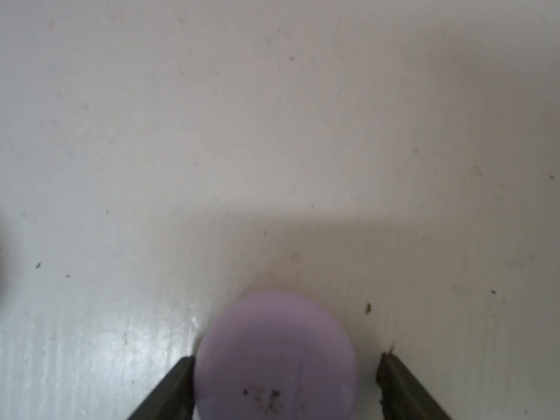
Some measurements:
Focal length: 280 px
So how far away from us is the spot at pixel (43, 337) in this picture? Roughly is fine.
That's 10 cm.
What depth does the camera see the spot at pixel (181, 178) at? Roughly is fine.
10 cm from the camera.
Roughly how far is the spot at pixel (73, 78) from the spot at pixel (408, 129) in the actual scene? Roughly is fine.
Looks like 11 cm.
Distance between the spot at pixel (467, 188) and the spot at pixel (175, 224) please
Roughly is fine.
It comes to 10 cm.
Guess how far the spot at pixel (408, 129) is from the lens. Roughly is fine.
Its depth is about 10 cm.
